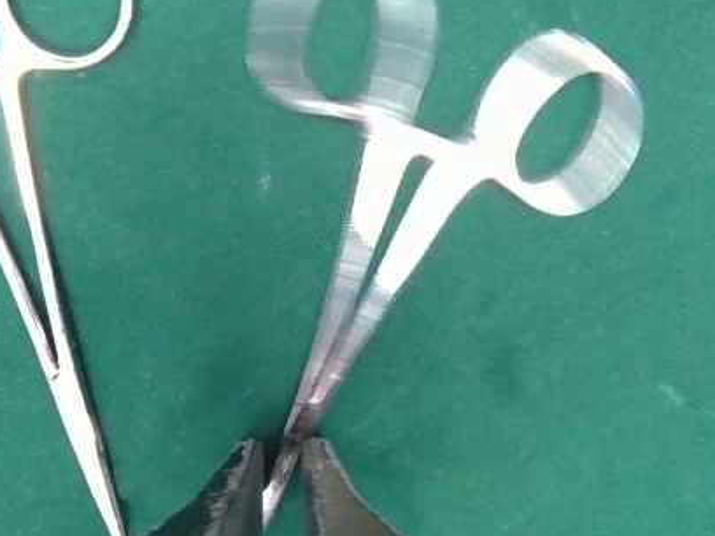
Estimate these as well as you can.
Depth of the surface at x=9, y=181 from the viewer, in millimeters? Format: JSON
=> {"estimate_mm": 124}
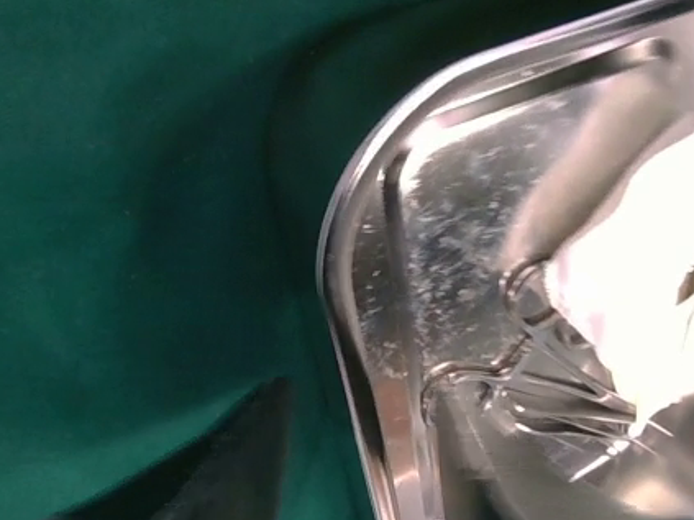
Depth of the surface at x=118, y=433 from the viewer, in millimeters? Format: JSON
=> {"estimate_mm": 150}
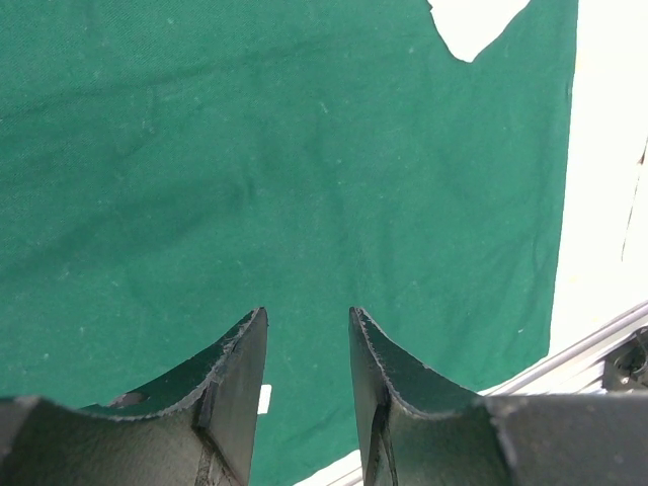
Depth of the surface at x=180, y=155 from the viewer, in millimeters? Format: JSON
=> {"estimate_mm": 193}
